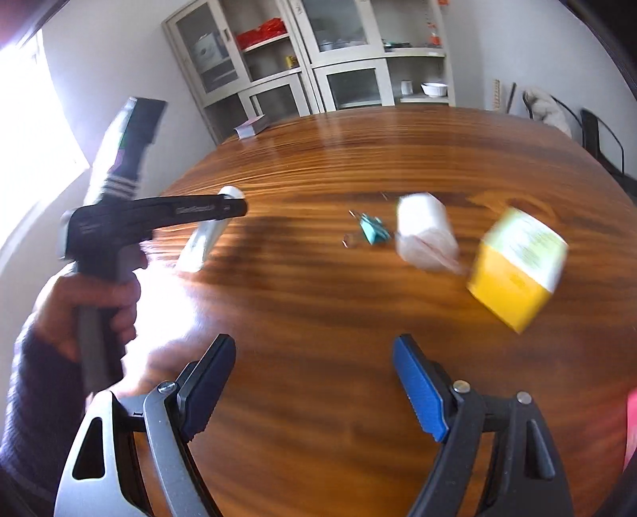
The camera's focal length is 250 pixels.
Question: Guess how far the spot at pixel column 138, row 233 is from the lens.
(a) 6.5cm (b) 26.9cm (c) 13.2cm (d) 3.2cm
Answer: c

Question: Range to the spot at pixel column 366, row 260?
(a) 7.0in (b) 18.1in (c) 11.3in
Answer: a

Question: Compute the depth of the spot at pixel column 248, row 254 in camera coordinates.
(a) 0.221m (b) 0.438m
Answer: a

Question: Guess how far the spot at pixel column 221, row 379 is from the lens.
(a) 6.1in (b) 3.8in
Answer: b

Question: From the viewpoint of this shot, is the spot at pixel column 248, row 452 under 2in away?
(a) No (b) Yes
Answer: a

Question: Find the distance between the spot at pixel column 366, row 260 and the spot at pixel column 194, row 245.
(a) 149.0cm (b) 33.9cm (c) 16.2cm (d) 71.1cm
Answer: c

